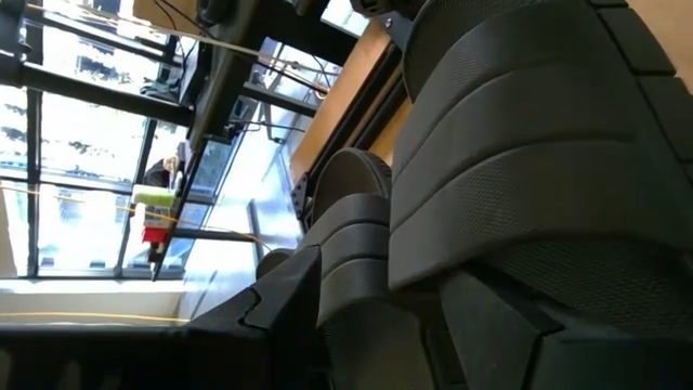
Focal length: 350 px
Seen from the camera, the ribbed strap at (434, 260) lies at a depth of 10 cm.
The distance of pixel (59, 170) from the ribbed strap at (434, 260) is about 420 cm.
As for pixel (273, 233) and pixel (155, 243), the farther away is pixel (273, 233).
Looking through the camera, pixel (149, 288) is about 432 cm away.
